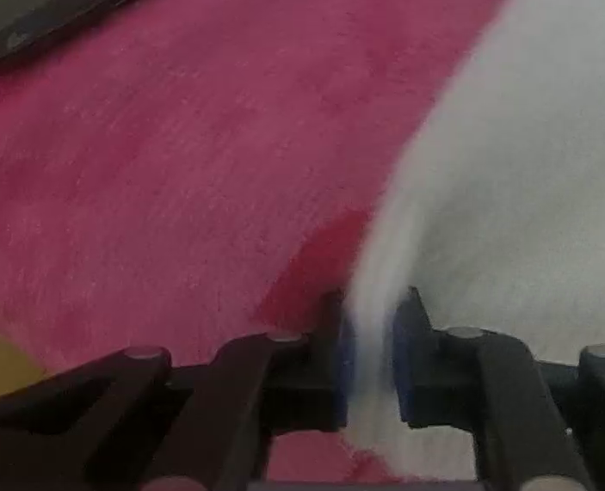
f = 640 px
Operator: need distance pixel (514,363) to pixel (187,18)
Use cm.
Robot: The distance is about 10.6 cm.
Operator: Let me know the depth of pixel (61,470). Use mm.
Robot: Roughly 68 mm.
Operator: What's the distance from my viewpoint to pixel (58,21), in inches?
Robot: Its depth is about 5.1 in.
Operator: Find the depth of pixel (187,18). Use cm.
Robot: The camera is 14.5 cm from pixel (187,18).
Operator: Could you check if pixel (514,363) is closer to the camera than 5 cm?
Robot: no
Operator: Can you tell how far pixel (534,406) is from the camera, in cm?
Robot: Maybe 8.0 cm.
